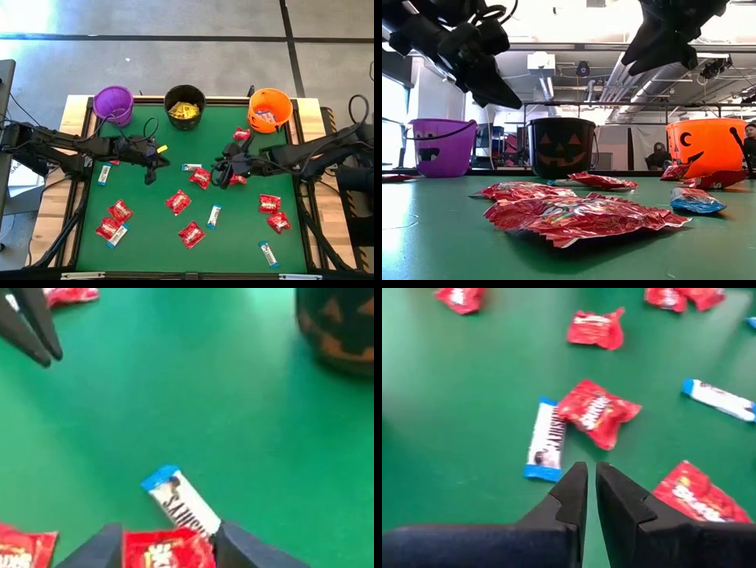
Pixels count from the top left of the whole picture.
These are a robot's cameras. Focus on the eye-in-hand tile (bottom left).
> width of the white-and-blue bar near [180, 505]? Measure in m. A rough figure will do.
0.03
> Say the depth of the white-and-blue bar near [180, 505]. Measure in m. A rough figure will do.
0.30
